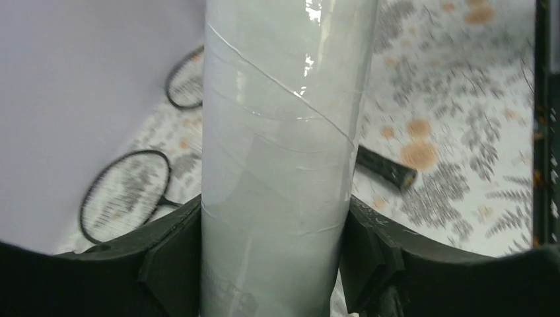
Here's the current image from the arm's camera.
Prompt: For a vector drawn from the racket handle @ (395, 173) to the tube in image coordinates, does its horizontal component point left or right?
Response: left

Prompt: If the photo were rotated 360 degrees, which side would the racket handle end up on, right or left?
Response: right

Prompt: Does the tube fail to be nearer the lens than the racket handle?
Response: no

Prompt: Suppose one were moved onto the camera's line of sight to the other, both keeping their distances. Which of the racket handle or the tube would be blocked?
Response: the racket handle

